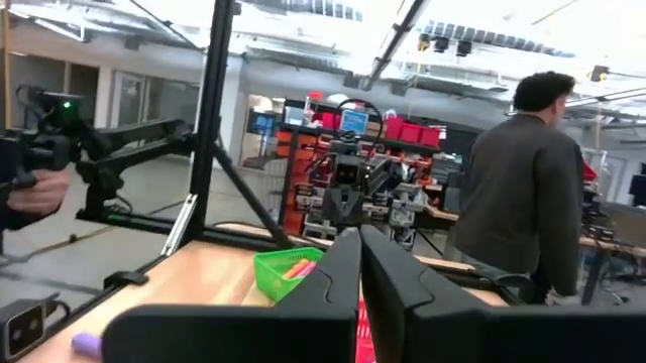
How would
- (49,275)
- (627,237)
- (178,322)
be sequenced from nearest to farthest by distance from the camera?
(178,322) < (49,275) < (627,237)

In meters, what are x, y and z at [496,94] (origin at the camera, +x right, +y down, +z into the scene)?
(2.302, -1.179, 4.369)

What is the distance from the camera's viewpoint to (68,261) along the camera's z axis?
2083 millimetres

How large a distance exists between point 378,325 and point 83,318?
49.1 centimetres

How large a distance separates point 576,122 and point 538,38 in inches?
59.30

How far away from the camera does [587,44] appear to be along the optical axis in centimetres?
343.5

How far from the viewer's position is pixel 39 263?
199.4cm

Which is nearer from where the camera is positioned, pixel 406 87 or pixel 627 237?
pixel 627 237

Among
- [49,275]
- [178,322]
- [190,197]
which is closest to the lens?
[178,322]

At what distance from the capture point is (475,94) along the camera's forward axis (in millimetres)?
4356

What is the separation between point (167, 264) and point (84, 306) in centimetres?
17.1

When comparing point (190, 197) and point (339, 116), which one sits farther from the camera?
point (339, 116)

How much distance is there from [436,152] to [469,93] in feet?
8.797

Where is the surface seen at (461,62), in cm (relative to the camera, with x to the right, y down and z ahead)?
(168.3, -147.3, 399.5)

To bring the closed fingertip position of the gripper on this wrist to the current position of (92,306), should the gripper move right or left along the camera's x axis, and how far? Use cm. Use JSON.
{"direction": "left", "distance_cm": 33.0}

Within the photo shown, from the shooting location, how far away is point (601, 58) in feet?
11.817

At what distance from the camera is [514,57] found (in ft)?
12.446

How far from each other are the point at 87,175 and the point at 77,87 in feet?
14.287

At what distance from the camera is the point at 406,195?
221.7cm

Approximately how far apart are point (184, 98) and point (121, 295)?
417.5cm

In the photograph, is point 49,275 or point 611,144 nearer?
point 49,275

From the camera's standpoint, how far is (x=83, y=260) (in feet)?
6.994

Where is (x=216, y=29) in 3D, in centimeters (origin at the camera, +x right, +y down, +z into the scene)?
(-22.9, -32.3, 69.1)

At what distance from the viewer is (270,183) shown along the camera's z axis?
2.788m

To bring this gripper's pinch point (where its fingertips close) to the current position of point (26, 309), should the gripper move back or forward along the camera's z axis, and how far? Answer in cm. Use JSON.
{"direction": "forward", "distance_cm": 23.1}

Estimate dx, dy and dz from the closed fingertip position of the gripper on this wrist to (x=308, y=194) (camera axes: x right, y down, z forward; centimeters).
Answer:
(-4.0, 0.3, 49.4)

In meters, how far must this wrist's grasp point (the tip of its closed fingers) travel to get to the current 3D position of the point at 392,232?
2.227
